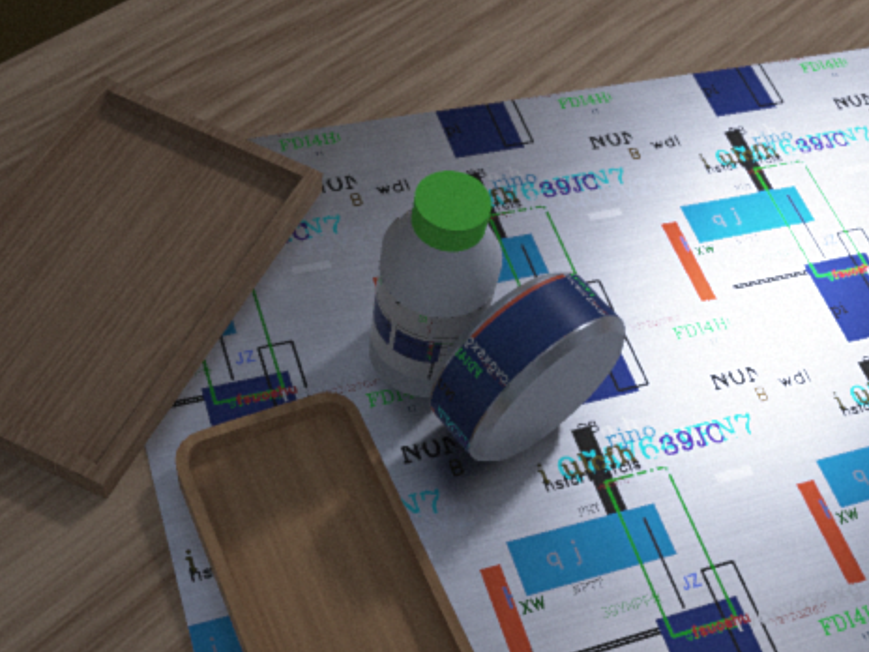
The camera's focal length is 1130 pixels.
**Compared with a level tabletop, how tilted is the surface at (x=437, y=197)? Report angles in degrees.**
0

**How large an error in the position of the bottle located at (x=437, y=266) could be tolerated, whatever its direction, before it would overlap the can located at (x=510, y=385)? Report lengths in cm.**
1

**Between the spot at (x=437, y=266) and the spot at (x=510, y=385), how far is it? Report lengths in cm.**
6

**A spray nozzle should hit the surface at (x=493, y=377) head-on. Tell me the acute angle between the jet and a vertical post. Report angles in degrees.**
47

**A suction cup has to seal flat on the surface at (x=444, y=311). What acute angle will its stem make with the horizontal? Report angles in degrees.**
1

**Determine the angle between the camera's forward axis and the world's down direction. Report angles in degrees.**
35

